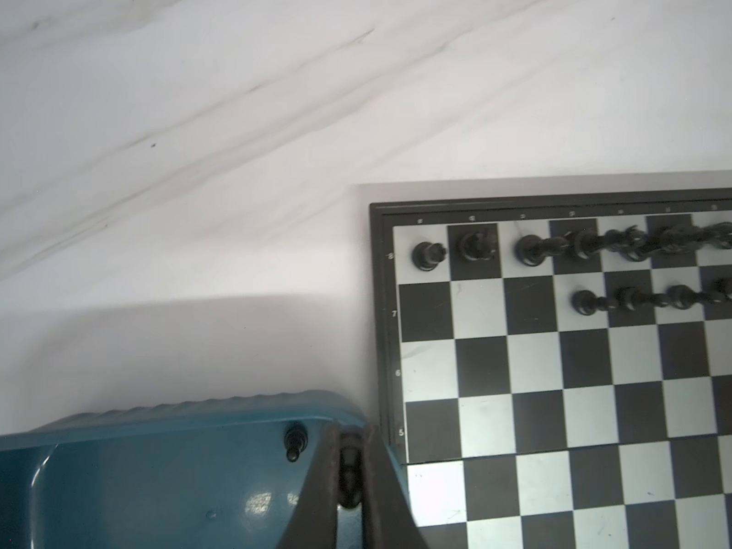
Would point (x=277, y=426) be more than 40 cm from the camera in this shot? no
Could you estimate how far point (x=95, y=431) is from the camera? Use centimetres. 14.0 cm
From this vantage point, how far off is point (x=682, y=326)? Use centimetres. 22.5 cm
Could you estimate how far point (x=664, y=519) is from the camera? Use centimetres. 21.8 cm
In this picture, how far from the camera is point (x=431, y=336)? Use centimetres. 20.5 cm
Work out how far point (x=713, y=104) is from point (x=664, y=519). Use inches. 11.5 in
